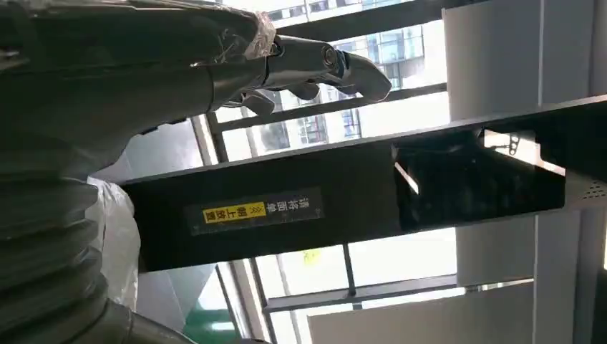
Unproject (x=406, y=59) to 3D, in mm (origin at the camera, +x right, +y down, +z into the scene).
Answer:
(731, -854, 2292)

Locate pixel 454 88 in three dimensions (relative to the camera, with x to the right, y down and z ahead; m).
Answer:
(1.006, -0.586, 2.098)

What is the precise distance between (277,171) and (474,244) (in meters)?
2.443

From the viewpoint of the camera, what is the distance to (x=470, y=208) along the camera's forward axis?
42.2 centimetres

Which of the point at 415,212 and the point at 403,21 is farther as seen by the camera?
the point at 403,21

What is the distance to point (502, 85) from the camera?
80.88 inches

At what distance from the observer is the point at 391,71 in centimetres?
231.8

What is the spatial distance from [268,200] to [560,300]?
291.9cm

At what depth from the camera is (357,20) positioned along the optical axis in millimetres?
2160

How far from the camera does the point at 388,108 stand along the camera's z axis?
7.872ft

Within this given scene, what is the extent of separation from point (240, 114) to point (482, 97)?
5.852ft

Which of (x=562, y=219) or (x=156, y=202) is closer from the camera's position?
(x=156, y=202)

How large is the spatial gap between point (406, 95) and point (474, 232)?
1.180 m

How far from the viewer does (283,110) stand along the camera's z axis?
7.994ft

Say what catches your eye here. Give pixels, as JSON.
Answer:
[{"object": "parcel", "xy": [117, 236]}]

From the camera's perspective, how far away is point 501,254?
2390mm

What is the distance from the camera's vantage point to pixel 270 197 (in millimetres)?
436

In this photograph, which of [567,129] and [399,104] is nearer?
[567,129]
